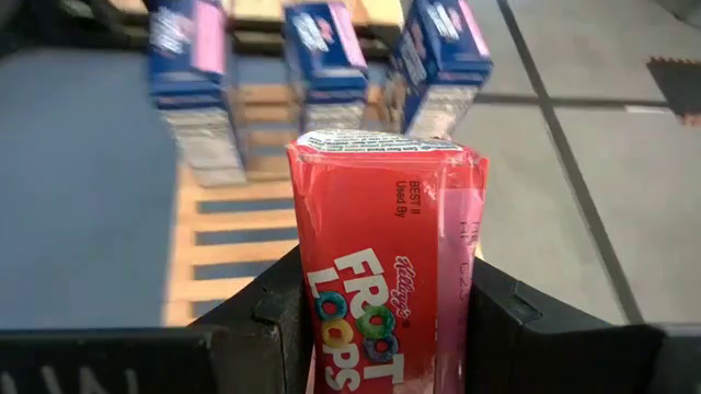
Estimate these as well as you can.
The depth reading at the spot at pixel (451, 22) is 247mm.
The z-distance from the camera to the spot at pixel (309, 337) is 84mm.
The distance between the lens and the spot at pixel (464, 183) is 71mm.
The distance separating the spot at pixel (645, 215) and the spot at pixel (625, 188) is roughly 139mm.
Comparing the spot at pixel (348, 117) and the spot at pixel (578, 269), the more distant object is the spot at pixel (578, 269).
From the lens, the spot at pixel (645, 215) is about 1592mm away.
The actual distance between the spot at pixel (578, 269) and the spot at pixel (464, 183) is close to 1665mm.
